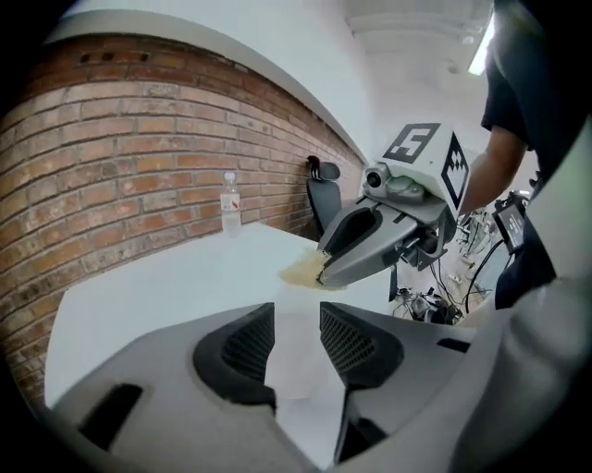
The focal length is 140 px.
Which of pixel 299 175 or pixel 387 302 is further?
pixel 299 175

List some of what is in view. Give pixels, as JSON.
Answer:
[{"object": "red-brick wall", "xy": [120, 156]}]

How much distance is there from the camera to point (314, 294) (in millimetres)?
277

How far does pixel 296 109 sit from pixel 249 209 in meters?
0.654

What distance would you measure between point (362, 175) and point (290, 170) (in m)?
2.181

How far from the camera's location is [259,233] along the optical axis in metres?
0.550

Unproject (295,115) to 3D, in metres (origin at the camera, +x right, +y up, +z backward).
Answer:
(0.001, 0.695, -0.667)

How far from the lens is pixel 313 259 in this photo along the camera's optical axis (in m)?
0.128

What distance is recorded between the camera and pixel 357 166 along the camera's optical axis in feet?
6.530

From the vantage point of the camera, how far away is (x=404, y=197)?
0.340 feet

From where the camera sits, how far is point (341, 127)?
88.8 cm

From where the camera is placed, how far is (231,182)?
1.416 feet

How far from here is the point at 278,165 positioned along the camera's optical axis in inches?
27.45

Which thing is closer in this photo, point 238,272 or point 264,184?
point 238,272

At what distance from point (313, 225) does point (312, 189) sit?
1.599 ft

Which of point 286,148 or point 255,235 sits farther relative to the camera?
point 286,148

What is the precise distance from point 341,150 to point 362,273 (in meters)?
1.600

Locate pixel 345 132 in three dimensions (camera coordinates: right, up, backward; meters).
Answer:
(0.423, 0.870, -0.989)
